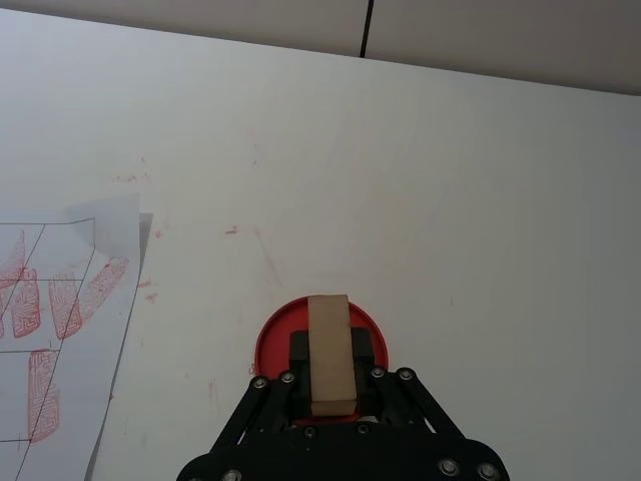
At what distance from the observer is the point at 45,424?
0.581ft

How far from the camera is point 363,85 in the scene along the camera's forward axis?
0.348 meters

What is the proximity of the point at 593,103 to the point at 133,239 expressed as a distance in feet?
1.354

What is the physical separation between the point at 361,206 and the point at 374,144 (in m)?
0.065

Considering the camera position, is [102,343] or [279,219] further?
[279,219]

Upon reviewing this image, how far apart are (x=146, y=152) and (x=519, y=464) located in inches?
11.53

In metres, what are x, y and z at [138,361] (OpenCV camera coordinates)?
(-0.093, 0.061, 0.197)

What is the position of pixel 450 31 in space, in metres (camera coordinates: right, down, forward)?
(0.120, -0.197, 0.368)

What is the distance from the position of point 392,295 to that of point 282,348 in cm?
7.6

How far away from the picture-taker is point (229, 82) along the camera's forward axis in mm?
327

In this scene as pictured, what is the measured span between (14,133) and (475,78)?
0.384 metres

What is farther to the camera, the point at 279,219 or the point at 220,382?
the point at 279,219

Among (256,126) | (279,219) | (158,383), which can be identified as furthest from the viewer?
(256,126)

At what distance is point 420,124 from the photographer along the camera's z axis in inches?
12.85

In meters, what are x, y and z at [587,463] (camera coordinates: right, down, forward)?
(0.136, 0.114, 0.200)

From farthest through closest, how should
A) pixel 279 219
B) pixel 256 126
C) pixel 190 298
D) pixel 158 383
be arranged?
pixel 256 126 → pixel 279 219 → pixel 190 298 → pixel 158 383

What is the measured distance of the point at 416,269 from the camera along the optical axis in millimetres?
247

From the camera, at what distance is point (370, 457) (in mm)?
100

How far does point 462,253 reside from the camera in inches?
10.16

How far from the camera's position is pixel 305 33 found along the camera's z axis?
1.242 feet

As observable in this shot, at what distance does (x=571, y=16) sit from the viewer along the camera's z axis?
351 millimetres

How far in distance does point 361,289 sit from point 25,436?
0.177 metres
